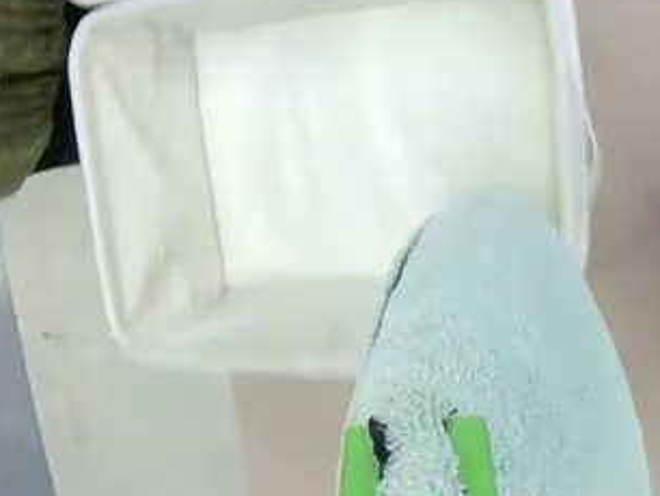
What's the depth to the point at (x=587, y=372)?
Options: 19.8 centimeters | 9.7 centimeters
19.8 centimeters
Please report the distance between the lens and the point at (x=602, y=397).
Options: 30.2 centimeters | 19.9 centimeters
19.9 centimeters
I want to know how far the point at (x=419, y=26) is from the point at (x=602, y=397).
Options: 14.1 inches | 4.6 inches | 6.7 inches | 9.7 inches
14.1 inches
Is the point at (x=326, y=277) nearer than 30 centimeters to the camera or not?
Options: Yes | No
No
